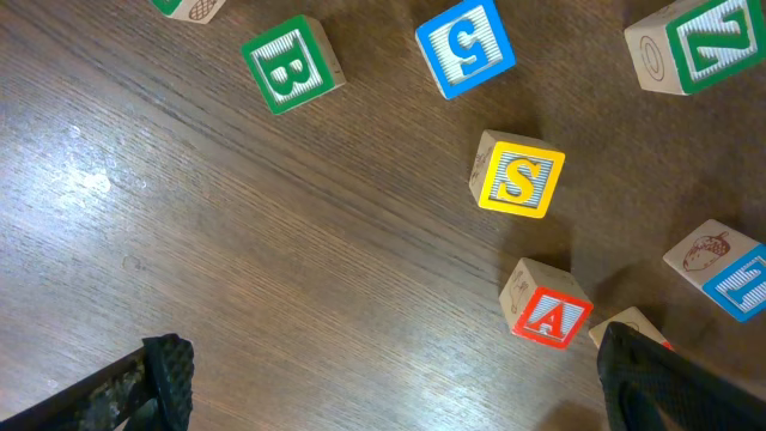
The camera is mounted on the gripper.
If a tag for the gripper must sit beside it facing away from the green-faced wooden cube at (698, 41), should it go on the gripper's left or right side?
A. right
B. left
Answer: B.
With pixel x increasing to the right, is the image centre's x minus the green-faced wooden cube at (698, 41)'s x-coordinate positive or negative?
A. negative
B. positive
Answer: A.
If detections are sorted by top-left-origin y in descending order, which comes first, the green-faced wooden cube at (698, 41) or the yellow-faced block at (520, 163)?
A. the green-faced wooden cube
B. the yellow-faced block
Answer: B.
